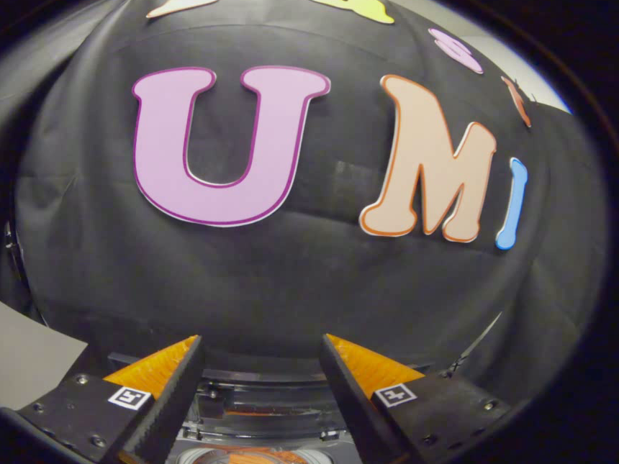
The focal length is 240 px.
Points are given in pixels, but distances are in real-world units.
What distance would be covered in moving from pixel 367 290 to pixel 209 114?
1.435 ft

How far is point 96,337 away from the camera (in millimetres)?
326

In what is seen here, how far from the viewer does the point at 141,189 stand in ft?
0.942

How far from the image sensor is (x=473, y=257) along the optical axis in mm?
477

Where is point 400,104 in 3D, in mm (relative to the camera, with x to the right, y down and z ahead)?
(162, -243, 319)

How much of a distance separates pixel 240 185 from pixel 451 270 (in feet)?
1.594

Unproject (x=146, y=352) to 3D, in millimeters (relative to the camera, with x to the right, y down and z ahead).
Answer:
(-356, 312, 370)

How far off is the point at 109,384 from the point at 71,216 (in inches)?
17.06

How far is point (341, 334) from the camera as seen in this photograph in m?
0.456

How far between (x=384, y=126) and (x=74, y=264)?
653mm

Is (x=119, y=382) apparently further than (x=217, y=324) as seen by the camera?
No

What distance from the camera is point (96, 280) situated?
312mm

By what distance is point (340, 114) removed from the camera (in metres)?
0.323

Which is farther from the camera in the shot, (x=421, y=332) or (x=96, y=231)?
(x=421, y=332)

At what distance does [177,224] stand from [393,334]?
0.535 m

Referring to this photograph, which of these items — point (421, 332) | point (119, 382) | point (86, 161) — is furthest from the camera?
point (421, 332)

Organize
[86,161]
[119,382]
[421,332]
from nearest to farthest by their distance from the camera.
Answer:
[119,382]
[86,161]
[421,332]

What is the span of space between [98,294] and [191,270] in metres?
0.242

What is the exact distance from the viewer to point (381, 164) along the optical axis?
1.174 feet

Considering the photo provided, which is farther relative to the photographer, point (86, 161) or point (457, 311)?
point (457, 311)

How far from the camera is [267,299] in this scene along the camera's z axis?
1.288 feet

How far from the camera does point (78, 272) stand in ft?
0.969

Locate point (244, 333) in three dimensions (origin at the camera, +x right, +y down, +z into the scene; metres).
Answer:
(-0.120, 0.226, 0.405)
